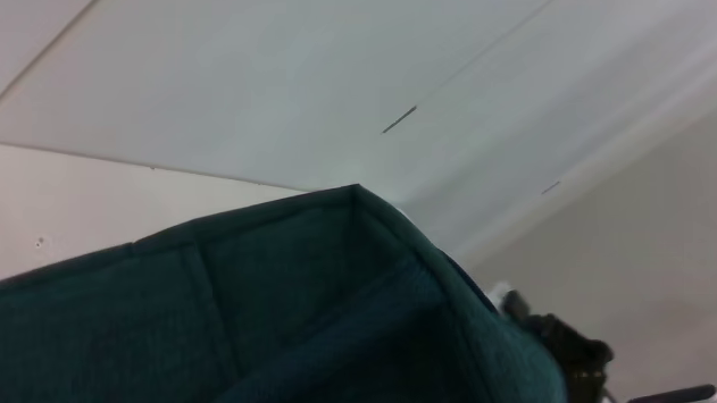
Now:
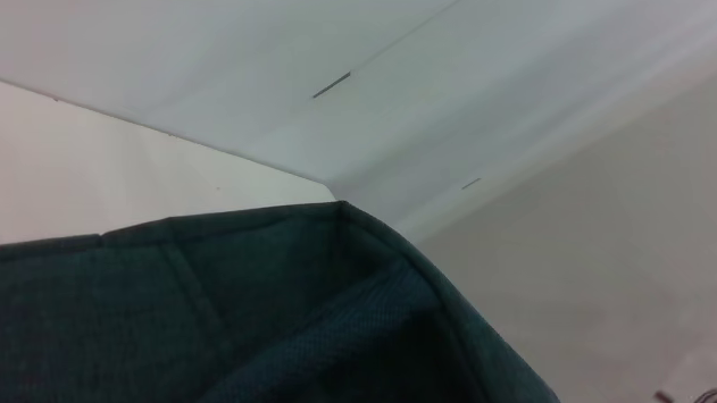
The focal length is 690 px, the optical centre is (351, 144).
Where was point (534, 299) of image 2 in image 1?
[627, 297]
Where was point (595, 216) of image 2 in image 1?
[685, 209]
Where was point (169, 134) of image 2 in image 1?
[253, 181]
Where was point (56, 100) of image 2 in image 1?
[152, 167]
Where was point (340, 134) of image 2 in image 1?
[412, 160]
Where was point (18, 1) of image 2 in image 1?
[115, 93]
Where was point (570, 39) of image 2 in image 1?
[636, 43]
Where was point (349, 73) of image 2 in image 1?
[414, 106]
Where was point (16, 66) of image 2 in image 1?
[117, 144]
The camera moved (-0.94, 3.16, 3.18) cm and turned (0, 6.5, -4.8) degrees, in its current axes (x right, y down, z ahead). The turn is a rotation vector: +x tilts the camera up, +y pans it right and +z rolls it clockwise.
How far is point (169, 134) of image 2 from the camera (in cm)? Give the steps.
Same point in image 1: (253, 181)
Lens distortion: small
Corrected for the turn = (253, 181) rotated by (0, -6.5, 4.8) degrees = (169, 170)
Parallax in y = 170 - 134 = 36 px
Pixels from centre = 170 - 144 = 26 px
Depth = (focal length * move down - pixels from centre * move ahead) / parallax = (690 * 3.16 - 26 * 3.18) / 36 = (2180.4 - 82.68) / 36 = 2097.72 / 36 = 58.3 cm
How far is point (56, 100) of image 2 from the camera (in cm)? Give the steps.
Same point in image 1: (152, 167)
Lens distortion: small
Corrected for the turn = (152, 167) rotated by (0, -6.5, 4.8) degrees = (63, 147)
Parallax in y = 147 - 100 = 47 px
Pixels from centre = 147 - 144 = 3 px
Depth = (focal length * move down - pixels from centre * move ahead) / parallax = (690 * 3.16 - 3 * 3.18) / 47 = (2180.4 - 9.54) / 47 = 2170.86 / 47 = 46.2 cm
